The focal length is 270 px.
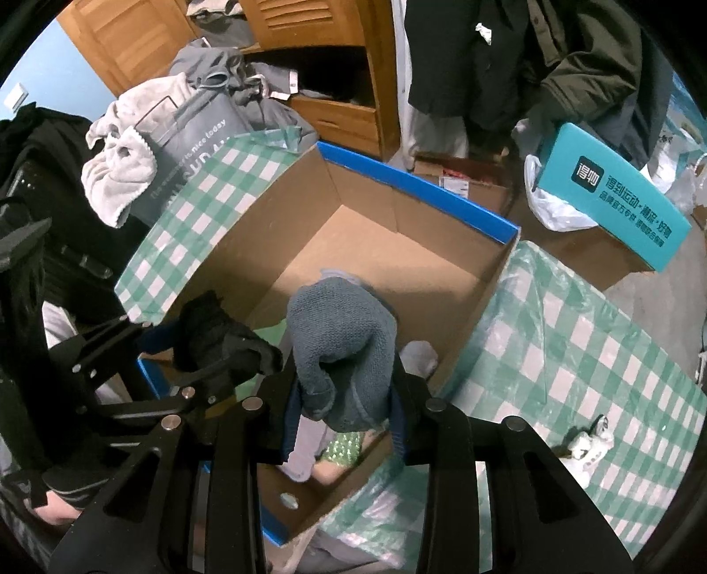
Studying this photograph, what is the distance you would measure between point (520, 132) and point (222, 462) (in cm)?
64.5

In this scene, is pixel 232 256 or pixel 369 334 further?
pixel 232 256

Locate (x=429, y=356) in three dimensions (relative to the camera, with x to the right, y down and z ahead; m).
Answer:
(0.080, 0.065, 0.237)

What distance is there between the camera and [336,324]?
3.36 inches

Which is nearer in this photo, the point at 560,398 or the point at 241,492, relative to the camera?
the point at 241,492

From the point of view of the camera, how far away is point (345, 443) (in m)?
0.23

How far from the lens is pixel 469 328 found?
0.18 m

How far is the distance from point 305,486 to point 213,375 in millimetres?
199

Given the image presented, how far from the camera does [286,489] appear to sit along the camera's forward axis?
0.675 ft

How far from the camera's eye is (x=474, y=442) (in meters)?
0.06

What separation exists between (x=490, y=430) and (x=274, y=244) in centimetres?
28.3

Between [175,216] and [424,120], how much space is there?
1.987 feet

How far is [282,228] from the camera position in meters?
0.30

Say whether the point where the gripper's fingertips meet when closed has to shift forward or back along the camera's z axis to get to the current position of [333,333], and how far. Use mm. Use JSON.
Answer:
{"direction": "back", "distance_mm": 44}

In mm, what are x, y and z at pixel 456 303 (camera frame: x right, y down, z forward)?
(123, 19, 274)

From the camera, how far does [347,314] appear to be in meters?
0.09

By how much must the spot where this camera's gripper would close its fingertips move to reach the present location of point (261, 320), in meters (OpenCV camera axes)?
(-0.100, 0.006, 0.193)

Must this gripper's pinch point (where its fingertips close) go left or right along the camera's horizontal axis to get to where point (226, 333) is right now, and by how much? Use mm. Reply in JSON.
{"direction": "left", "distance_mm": 66}

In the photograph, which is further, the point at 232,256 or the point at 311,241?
the point at 311,241

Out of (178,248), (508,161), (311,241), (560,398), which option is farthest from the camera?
(508,161)

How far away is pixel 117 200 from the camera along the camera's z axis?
0.35 metres

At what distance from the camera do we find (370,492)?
213 mm

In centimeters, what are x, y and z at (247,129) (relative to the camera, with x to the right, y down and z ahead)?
(-21.9, -36.1, 52.8)

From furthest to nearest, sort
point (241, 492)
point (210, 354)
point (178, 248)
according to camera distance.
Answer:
point (178, 248) → point (210, 354) → point (241, 492)

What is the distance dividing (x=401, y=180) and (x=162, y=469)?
250mm

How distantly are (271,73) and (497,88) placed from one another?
0.74 meters

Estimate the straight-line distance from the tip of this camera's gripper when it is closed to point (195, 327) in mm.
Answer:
90
